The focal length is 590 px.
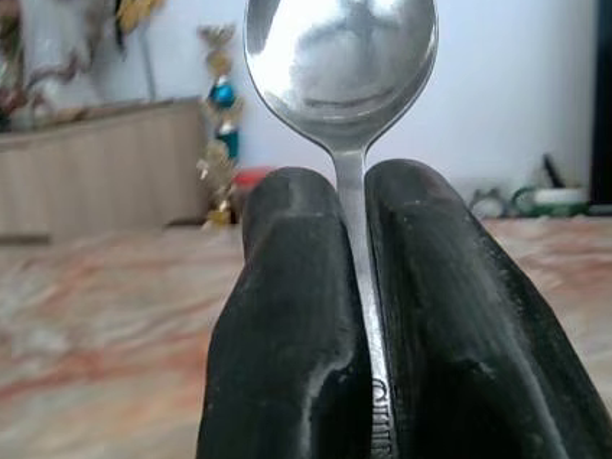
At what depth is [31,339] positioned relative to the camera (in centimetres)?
53.7

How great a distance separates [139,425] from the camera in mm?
385

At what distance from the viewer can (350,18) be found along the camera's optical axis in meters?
0.113

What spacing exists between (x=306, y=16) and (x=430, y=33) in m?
0.025

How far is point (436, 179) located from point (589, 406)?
4.0 cm

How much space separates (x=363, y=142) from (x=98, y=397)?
0.380 m

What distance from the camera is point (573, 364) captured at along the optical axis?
70 millimetres

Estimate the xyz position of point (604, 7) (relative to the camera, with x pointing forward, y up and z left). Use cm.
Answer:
(99.9, 38.1, -51.2)

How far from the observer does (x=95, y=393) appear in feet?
1.420

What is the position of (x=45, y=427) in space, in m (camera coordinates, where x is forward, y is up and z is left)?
(0.393, -0.136, 0.178)

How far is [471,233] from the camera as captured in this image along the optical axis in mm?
75

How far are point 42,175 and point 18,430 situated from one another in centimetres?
62.4

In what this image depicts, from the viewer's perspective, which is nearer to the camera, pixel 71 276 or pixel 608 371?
pixel 608 371

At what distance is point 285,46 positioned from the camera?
0.376 ft

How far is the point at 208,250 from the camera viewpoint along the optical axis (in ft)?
2.582

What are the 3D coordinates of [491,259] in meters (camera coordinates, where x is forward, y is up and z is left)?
(0.071, -0.004, -0.022)

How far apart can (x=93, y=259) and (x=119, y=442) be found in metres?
0.472

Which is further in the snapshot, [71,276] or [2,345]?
[71,276]

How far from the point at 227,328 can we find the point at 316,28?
70mm

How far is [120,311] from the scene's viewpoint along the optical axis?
58.3cm
